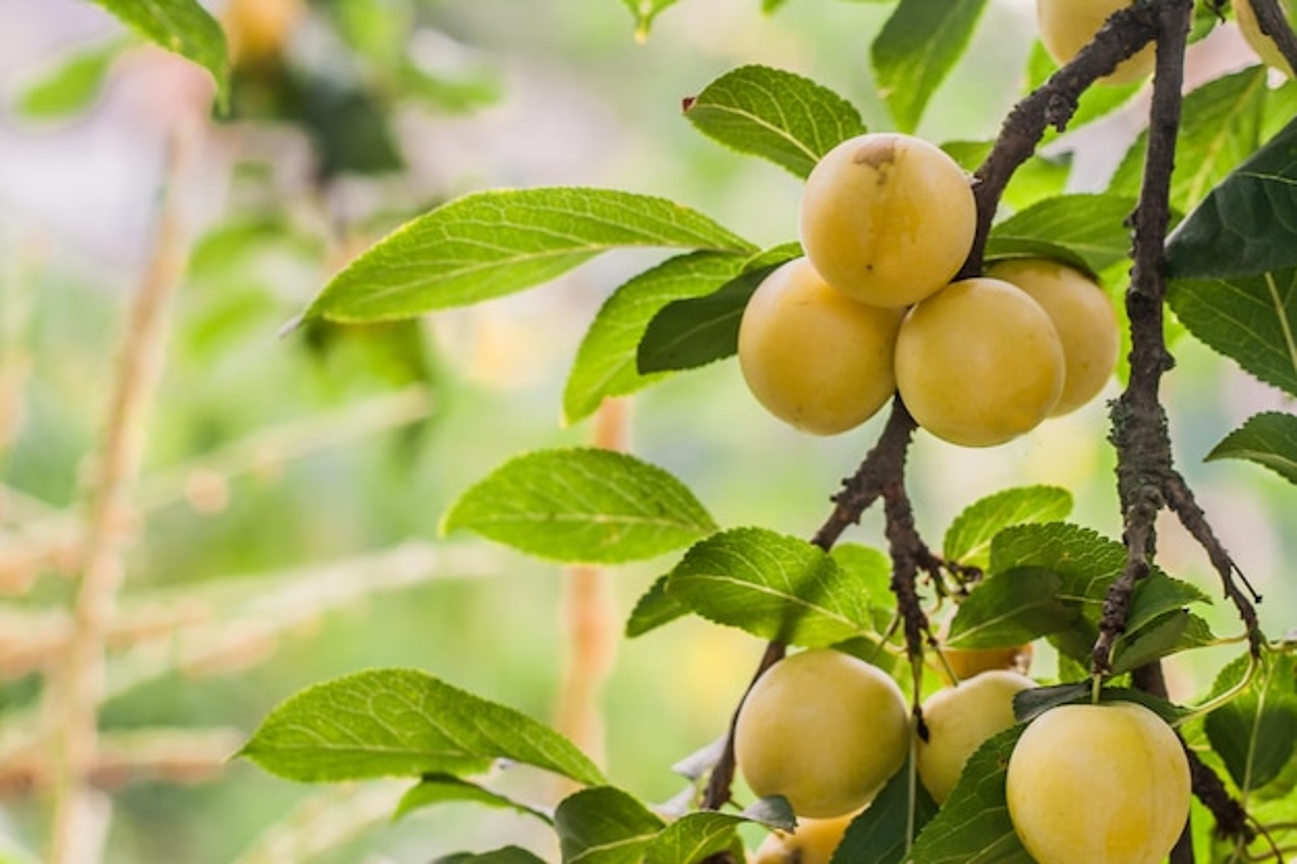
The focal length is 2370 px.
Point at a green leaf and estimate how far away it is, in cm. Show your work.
Location: (506, 249)
Opposite edges: (311, 303), (705, 216)
Apparent size = √((705 − 311)² + (303 − 216)²) = 403 px
Real size ≈ 7.2 cm
Depth = focal length × real size / apparent size = 2370 × 7.2 / 403 = 42.3 cm
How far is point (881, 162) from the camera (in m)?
0.374
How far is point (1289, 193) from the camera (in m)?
0.383
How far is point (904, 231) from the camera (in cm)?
36.9
